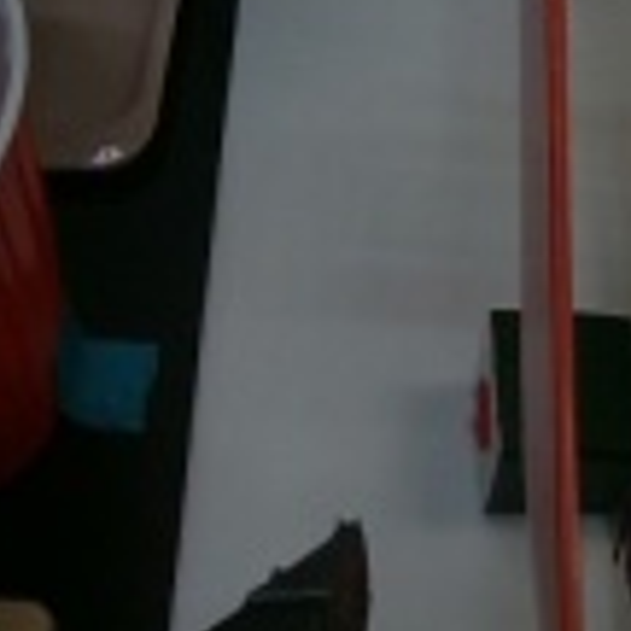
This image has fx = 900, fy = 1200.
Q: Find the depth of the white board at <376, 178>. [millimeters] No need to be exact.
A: 366 mm
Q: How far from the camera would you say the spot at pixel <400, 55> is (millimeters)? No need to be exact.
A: 387 mm
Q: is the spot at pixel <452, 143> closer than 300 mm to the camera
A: No
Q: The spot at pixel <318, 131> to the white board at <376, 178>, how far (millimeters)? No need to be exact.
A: 29 mm
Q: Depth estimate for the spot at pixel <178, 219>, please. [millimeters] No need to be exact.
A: 364 mm
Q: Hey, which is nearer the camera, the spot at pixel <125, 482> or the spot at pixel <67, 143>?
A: The spot at pixel <125, 482>
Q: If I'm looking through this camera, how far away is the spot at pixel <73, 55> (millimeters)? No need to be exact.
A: 394 mm
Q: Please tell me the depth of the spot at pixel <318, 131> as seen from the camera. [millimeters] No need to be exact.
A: 375 mm
